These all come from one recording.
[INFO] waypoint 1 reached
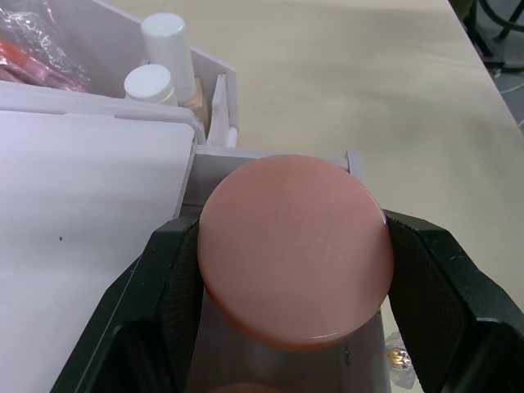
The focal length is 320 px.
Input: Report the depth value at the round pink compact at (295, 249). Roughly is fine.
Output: 0.09 m
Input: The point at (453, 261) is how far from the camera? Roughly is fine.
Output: 0.07 m
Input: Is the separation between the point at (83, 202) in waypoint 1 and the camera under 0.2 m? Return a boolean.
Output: True
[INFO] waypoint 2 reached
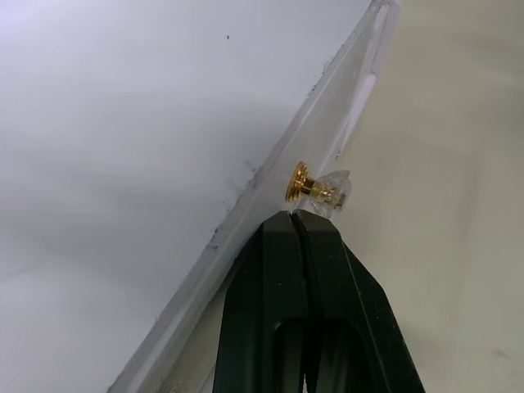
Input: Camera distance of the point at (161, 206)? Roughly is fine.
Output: 0.07 m
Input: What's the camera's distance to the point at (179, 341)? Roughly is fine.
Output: 0.06 m
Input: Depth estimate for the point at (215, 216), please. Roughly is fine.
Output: 0.07 m
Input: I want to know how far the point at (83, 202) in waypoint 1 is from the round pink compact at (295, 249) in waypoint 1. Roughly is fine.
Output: 0.07 m
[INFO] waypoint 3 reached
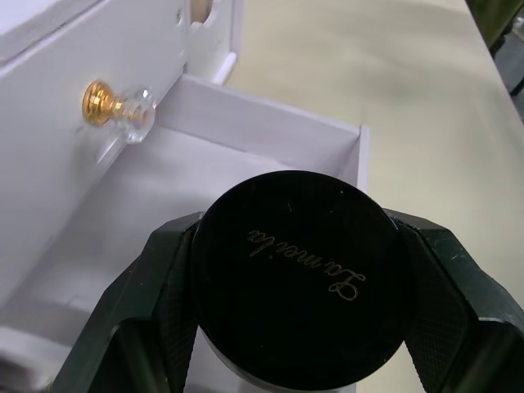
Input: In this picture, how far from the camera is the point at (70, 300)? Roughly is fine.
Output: 0.13 m
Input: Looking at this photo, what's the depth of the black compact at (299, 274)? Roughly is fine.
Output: 0.07 m
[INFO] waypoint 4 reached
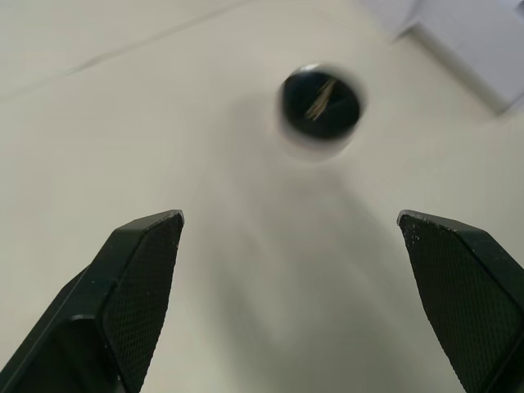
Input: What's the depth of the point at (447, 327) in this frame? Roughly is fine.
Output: 0.08 m
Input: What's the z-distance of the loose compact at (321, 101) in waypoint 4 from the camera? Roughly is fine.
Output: 0.20 m
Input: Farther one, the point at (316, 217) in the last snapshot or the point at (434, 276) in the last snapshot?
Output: The point at (316, 217) in the last snapshot
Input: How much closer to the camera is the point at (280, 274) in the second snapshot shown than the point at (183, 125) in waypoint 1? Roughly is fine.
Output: 0.06 m
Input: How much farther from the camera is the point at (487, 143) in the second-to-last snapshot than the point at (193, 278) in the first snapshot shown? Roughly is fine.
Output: 0.18 m
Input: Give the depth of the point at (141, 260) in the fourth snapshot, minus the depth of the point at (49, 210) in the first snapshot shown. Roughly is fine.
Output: -0.03 m
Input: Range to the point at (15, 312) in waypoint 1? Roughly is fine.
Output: 0.08 m
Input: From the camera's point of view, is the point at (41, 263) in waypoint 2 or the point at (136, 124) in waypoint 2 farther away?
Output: The point at (136, 124) in waypoint 2
